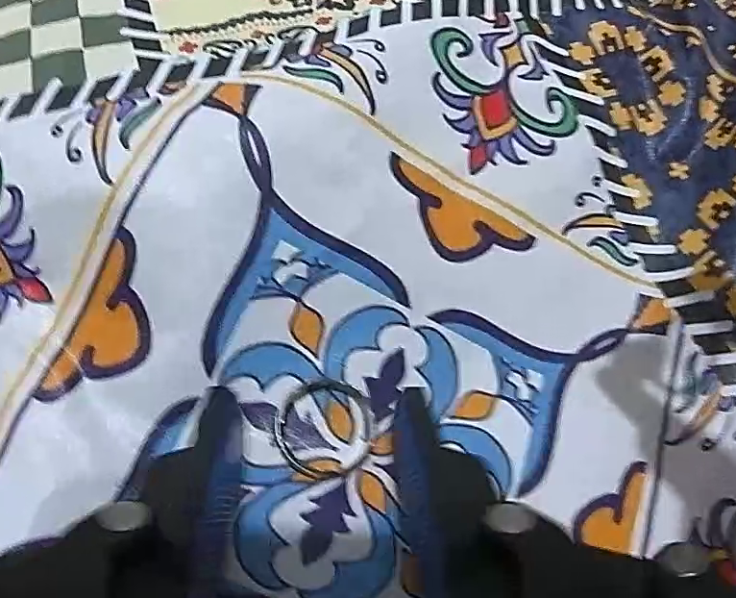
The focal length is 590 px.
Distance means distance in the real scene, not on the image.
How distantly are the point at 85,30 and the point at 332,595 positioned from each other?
15.5 centimetres

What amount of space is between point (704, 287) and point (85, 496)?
16.2cm

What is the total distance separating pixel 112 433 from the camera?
0.373ft

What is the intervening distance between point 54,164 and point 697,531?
0.583 feet

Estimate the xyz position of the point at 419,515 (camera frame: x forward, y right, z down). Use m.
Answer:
(0.090, 0.009, 0.035)

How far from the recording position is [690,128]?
0.541 ft

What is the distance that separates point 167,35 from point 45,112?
43mm

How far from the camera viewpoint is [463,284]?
14.2 centimetres

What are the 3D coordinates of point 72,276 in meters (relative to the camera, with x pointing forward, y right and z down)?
(0.120, -0.066, -0.004)

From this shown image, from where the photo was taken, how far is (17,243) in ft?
0.385

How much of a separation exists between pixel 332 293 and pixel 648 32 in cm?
14.7

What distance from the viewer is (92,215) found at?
120 millimetres

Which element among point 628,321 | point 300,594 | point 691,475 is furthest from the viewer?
point 628,321

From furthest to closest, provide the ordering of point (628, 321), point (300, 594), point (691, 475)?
point (628, 321) > point (691, 475) > point (300, 594)

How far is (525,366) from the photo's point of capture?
14.1 cm

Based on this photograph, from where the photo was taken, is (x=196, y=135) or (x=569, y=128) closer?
(x=196, y=135)

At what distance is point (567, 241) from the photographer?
15.3cm

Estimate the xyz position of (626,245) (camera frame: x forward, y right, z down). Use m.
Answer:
(0.158, 0.075, -0.014)

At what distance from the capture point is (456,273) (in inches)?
5.57

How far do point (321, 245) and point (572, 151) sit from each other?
0.260 ft

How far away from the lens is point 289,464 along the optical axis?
4.76 inches

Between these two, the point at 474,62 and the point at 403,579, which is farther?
the point at 474,62
